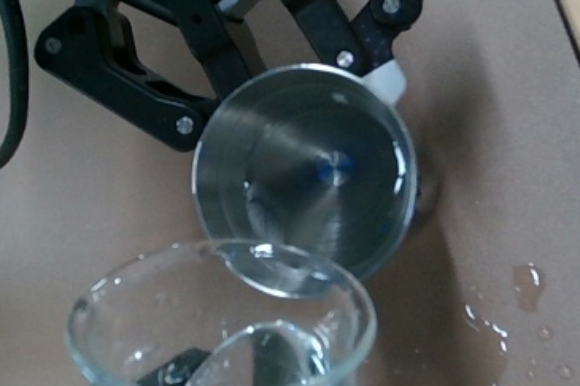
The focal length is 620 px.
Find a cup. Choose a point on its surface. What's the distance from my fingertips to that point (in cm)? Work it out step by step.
Where the fingertips would meet: pixel (247, 366), depth: about 16.4 cm
Cup: pixel (218, 350), depth: about 13.1 cm
Ahead = object depth - fingertip depth = 13.1 - 16.4 = -3.3 cm
Right of the fingertips: about -0.4 cm
Down from the fingertips: about -1.5 cm
Total distance = sqrt(ahead^2 + right^2 + down^2) = sqrt((-3.3)^2 + (-0.4)^2 + (-1.5)^2) = 3.6 cm
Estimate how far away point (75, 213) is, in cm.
34.0
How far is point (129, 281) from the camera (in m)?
0.131
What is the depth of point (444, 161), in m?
0.236
